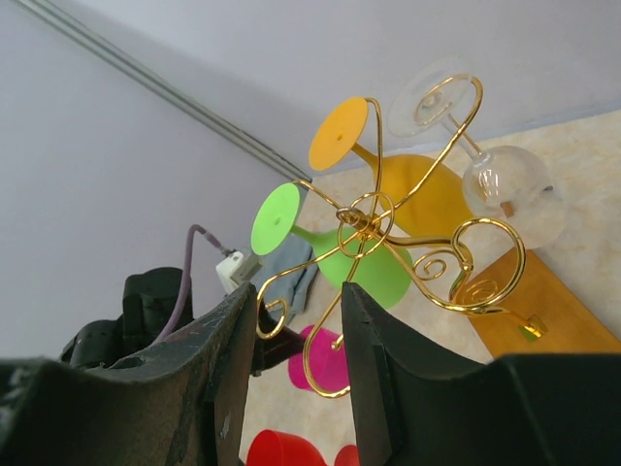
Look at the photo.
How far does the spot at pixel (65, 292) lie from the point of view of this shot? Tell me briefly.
Around 793 mm.
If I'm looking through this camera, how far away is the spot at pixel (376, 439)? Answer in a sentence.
The spot at pixel (376, 439) sits about 81 mm away.
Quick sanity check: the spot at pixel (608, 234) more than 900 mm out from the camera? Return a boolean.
false
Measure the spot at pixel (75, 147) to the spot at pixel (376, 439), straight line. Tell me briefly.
Straight line: 918 mm.
